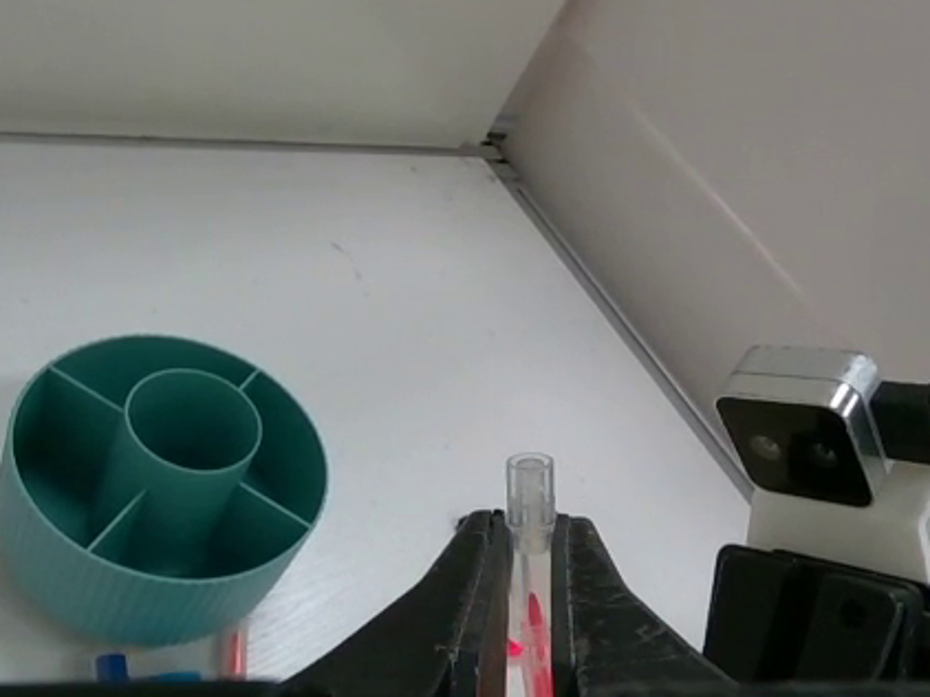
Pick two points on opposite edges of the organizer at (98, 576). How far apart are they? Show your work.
Physical size ≈ 15.8 cm
Edge pixels: (80, 634), (221, 352)
Size in the image = √((221 − 80)² + (634 − 352)²) = 315 px
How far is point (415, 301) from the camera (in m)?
0.738
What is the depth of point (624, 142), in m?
0.900
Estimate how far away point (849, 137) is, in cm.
75.0
